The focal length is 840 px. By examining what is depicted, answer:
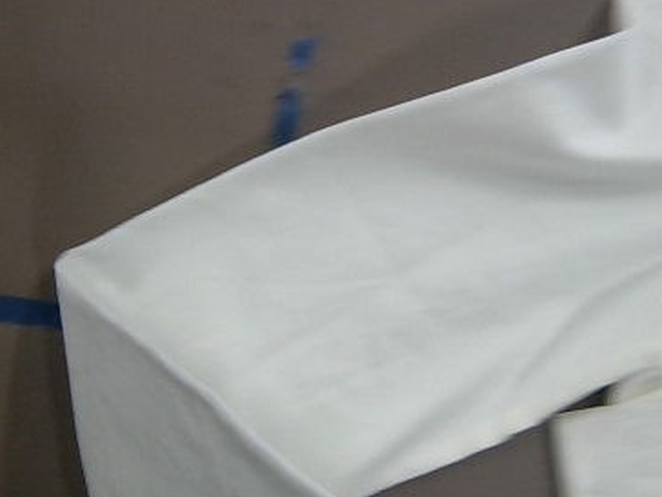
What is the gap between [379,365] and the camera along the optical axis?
1.085ft

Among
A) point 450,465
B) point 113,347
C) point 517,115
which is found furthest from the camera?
point 450,465

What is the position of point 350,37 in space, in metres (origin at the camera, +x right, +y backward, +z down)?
(0.008, -0.321, -0.081)

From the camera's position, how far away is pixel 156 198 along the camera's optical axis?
317 millimetres

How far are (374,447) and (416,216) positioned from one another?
0.092 metres

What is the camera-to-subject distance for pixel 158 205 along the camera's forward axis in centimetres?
31.7

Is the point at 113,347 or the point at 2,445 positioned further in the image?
the point at 2,445

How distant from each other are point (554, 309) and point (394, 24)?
129 mm

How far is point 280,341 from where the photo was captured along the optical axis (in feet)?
1.069

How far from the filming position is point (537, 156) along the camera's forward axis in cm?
32.7

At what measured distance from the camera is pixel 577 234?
13.17 inches

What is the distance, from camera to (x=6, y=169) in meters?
0.311

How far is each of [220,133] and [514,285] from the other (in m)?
0.129

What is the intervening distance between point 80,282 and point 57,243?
0.017 meters

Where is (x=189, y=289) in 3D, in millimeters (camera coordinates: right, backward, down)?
(-53, -321, 15)

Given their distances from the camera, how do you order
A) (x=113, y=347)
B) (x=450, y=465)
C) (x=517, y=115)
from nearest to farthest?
(x=113, y=347) → (x=517, y=115) → (x=450, y=465)

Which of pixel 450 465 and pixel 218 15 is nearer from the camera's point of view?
pixel 218 15

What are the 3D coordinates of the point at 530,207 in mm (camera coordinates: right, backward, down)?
(79, -332, -16)

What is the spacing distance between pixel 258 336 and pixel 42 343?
0.078 metres

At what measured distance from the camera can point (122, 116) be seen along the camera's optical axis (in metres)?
0.314

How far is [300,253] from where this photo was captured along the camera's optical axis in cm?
32.3

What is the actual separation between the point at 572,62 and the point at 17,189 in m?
0.210
